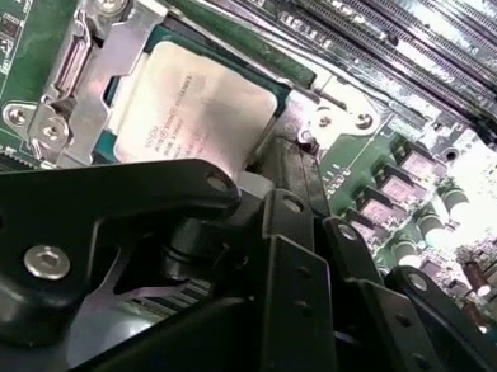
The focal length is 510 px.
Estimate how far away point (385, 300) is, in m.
0.100
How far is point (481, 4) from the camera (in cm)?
13.6
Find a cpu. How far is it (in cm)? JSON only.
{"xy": [195, 111], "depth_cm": 14.9}
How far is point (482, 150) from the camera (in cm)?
16.3
